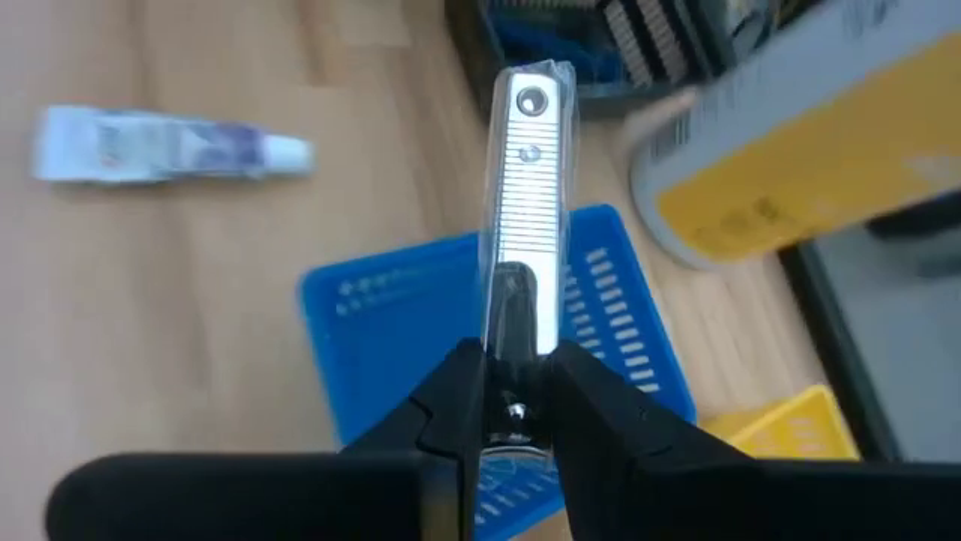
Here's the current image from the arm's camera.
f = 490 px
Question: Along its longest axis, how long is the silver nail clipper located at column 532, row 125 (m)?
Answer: Maybe 0.086 metres.

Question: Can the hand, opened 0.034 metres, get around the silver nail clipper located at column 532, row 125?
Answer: yes

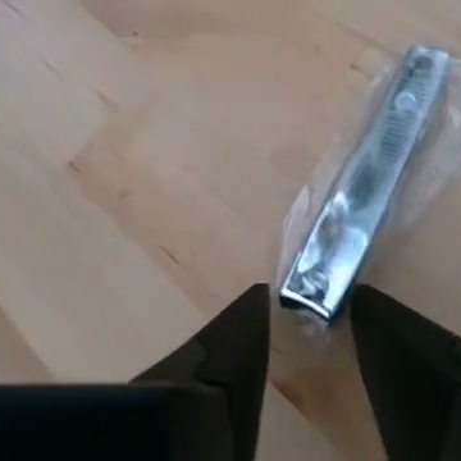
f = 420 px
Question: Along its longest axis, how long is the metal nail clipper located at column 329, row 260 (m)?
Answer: Maybe 0.083 metres.

